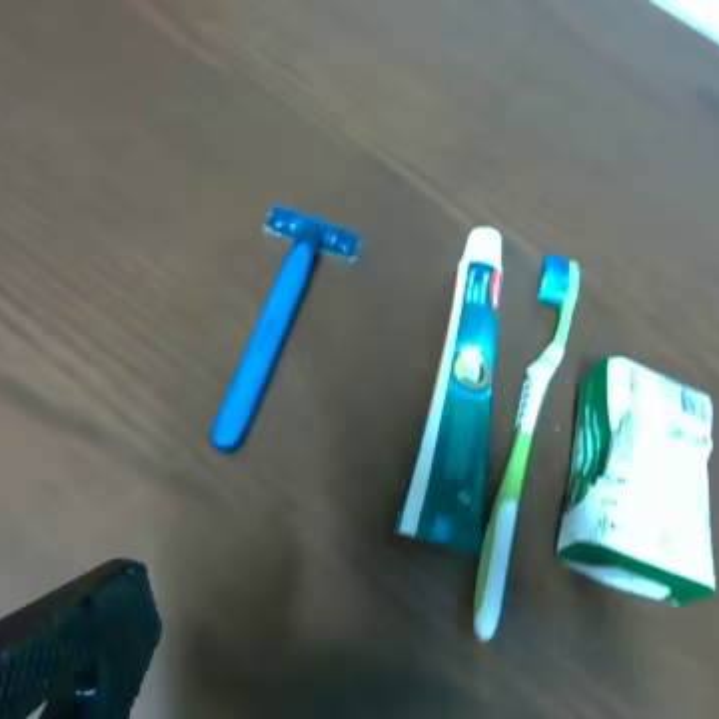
In a left-to-right mirrored copy of this picture, which half holds the green-white packet located at [634, 538]: left or right?
Left
Because of the green-white packet located at [634, 538], which side of the frame is the safe lane, right or left?
Left
